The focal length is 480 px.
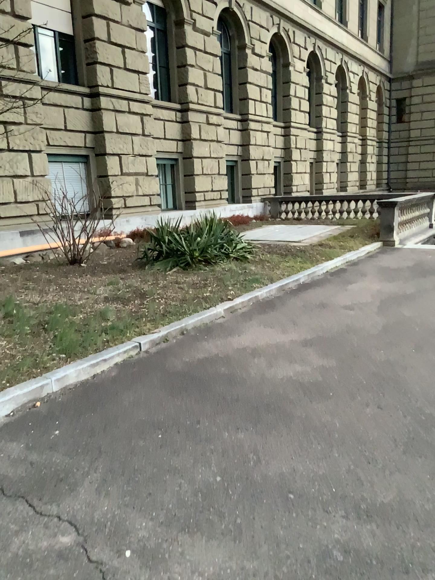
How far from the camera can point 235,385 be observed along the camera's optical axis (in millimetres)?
3721

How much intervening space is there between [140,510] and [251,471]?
0.64 m

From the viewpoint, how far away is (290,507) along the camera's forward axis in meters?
2.34

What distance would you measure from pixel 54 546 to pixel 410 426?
2.19 m

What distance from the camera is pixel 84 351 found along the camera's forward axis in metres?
4.29

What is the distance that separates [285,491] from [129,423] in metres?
1.17

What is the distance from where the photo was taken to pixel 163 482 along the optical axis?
2539 mm

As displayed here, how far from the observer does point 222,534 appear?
85.3 inches

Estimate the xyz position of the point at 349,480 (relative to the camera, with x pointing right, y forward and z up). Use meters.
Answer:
(0.70, 2.54, -1.03)

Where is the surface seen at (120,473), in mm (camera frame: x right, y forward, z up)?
(-523, 2617, -1030)

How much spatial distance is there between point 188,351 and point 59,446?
5.72ft

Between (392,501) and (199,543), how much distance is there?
3.22 ft

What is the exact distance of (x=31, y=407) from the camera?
3408 millimetres

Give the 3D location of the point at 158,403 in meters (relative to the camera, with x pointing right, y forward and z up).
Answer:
(-0.41, 3.44, -0.85)

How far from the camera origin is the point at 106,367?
409cm

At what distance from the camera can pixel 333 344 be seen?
454cm

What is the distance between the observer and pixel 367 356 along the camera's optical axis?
4.25 m
